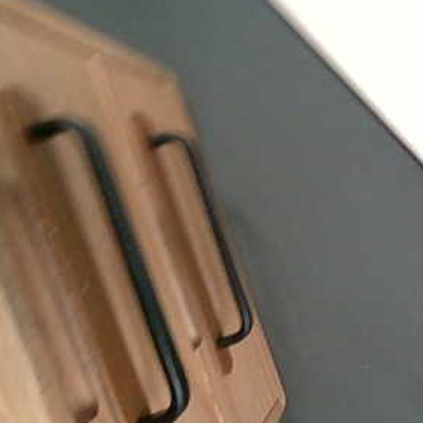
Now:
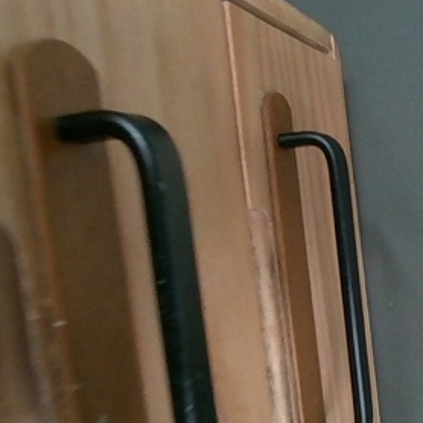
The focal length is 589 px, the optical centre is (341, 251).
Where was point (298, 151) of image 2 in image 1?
[164, 148]
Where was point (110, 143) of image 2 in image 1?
[52, 142]
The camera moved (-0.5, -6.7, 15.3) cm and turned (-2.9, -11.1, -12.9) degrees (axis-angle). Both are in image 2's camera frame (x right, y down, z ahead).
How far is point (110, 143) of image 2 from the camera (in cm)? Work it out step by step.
Match in image 1: (52, 142)
Lens distortion: small
With the camera's turn undone = (52, 142) rotated by (2.9, 11.1, 12.9) degrees = (211, 73)
Disparity in x = 211 - 110 = 101 px
Pixels from centre = 211 - 341 = -130 px
Depth = (focal length × move right - pixels from centre × move ahead) / disparity = (589 × (-0.5) - (-130) × 15.3) / 101 = (-294.5 - (-1989)) / 101 = 1694.5 / 101 = 16.8 cm
